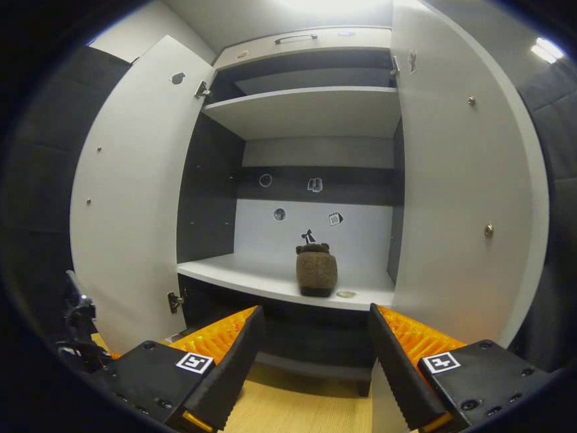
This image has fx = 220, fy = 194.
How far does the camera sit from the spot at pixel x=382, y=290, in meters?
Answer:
0.37m
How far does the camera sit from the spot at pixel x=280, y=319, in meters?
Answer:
0.54m
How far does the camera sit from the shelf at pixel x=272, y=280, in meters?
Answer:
0.43m
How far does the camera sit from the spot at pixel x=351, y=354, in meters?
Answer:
0.37m
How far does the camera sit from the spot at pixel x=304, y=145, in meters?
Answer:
0.65m
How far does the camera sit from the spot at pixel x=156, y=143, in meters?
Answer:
0.36m
